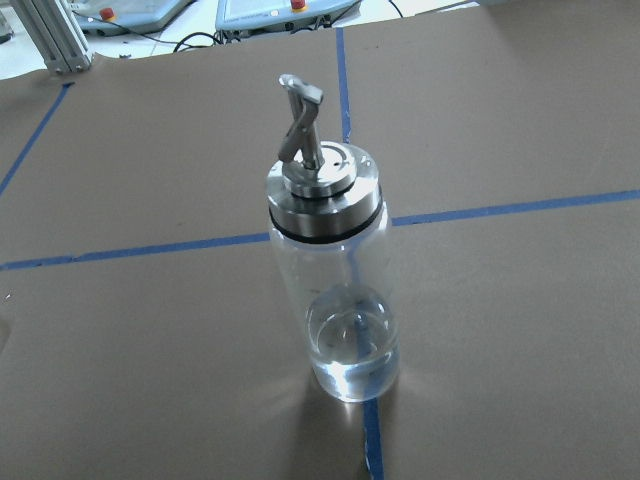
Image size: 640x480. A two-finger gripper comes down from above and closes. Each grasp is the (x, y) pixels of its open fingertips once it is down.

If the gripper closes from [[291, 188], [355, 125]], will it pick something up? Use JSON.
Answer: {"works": true}

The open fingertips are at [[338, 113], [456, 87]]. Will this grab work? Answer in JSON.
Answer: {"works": false, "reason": "misses"}

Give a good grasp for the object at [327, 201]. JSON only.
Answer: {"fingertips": [[242, 171], [367, 134]]}

